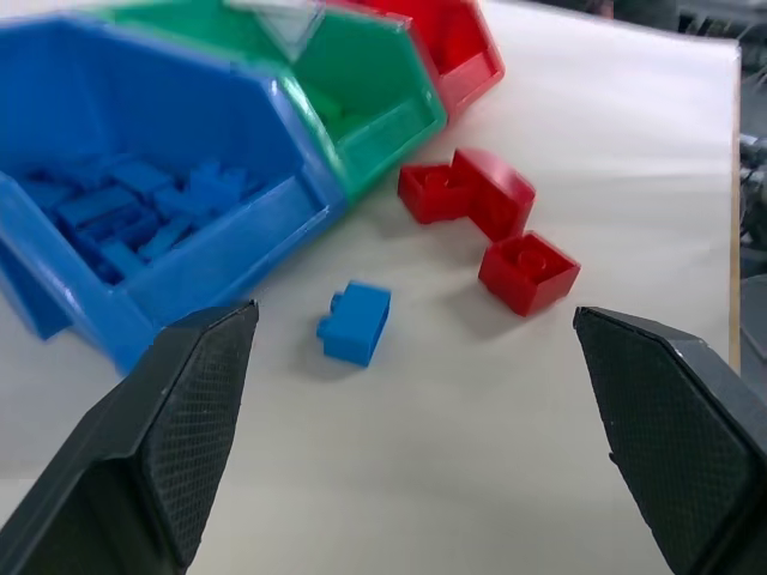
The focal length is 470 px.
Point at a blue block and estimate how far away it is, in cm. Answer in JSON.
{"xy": [356, 324], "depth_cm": 18.5}
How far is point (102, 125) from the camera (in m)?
0.258
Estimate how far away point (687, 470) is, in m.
0.066
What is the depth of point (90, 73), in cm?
24.6
